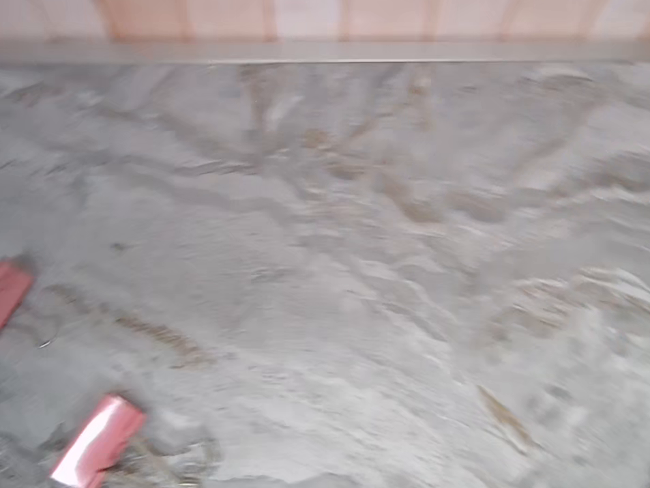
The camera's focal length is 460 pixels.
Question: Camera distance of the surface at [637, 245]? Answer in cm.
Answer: That's 32.4 centimetres.

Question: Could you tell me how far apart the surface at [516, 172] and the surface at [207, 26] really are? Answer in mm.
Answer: Approximately 283 millimetres.

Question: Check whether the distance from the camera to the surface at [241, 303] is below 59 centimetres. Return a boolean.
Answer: true

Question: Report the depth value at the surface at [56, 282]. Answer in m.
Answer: The depth is 0.318 metres.

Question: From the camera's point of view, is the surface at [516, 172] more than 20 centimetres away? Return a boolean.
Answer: true

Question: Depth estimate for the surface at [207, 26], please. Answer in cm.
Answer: Depth: 42.7 centimetres.

